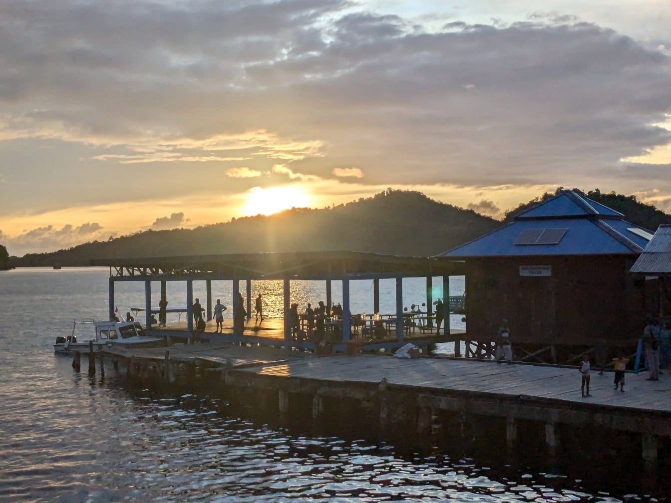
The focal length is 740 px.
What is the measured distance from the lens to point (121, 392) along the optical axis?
34.7m

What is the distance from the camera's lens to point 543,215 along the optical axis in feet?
115

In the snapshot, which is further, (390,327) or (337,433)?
(390,327)

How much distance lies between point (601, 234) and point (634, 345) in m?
4.92

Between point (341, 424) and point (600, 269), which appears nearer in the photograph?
point (341, 424)

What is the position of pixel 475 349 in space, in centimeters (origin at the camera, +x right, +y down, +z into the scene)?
(1015, 710, 5409)

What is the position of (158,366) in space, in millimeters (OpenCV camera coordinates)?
(-8609, 5558, 36062)

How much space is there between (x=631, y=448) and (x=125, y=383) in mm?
25015

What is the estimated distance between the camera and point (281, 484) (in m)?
19.8

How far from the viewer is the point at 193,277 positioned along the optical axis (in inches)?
1646

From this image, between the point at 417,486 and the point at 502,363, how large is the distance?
923cm

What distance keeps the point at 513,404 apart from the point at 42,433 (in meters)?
16.7

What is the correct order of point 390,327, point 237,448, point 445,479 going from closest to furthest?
1. point 445,479
2. point 237,448
3. point 390,327

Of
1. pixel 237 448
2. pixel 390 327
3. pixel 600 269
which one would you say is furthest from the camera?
pixel 390 327

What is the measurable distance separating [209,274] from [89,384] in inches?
348

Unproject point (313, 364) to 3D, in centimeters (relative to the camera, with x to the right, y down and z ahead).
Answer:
(-86, 438, 2891)

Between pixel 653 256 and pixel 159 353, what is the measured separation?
2420 cm

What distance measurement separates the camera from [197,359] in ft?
108

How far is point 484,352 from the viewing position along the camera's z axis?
3950 centimetres

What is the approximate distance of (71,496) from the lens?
1925 centimetres

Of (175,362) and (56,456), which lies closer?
(56,456)

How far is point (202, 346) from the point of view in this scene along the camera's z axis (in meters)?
38.1

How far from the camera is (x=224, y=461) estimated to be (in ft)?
72.2
